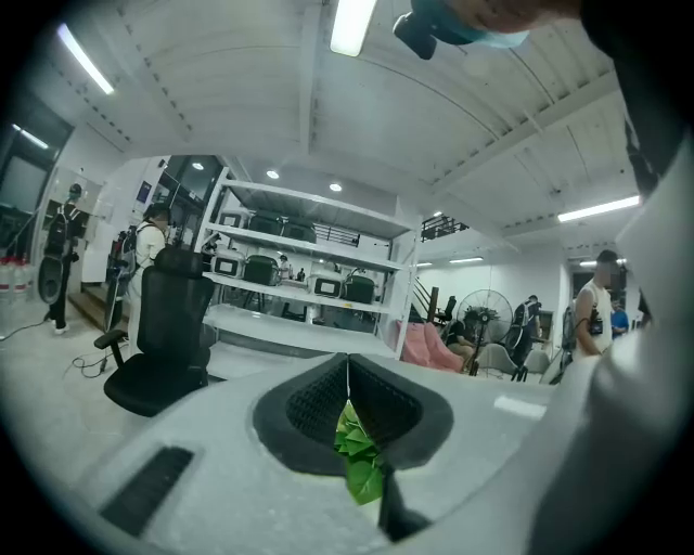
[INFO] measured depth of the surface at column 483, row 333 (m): 1.89
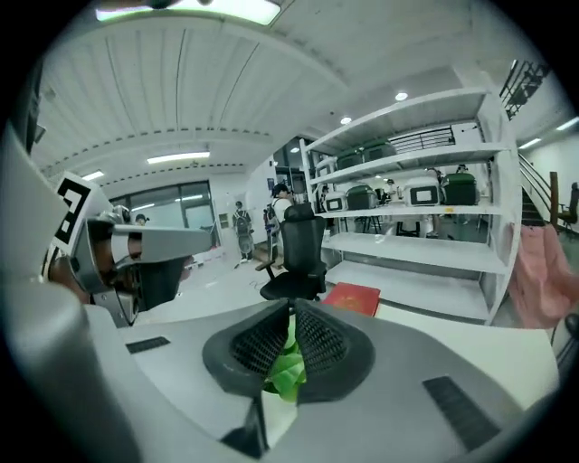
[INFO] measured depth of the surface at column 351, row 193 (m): 1.39
